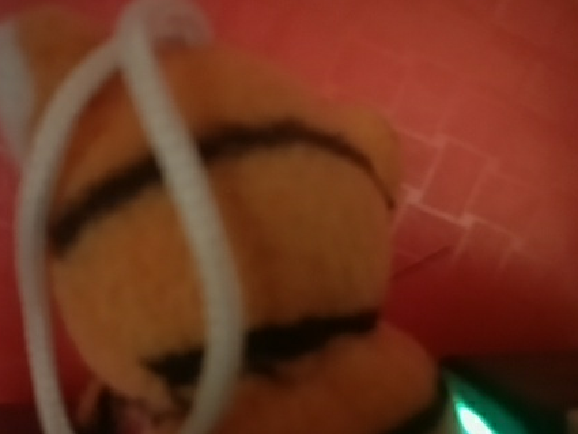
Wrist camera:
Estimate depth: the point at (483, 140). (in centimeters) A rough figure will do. 7 cm
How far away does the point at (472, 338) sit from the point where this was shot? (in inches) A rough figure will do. 3 in
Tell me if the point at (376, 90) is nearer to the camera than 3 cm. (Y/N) N
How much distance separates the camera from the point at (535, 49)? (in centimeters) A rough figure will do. 7 cm
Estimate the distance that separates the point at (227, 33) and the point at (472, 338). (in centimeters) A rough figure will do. 6 cm
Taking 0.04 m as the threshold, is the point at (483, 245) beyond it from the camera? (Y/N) Y
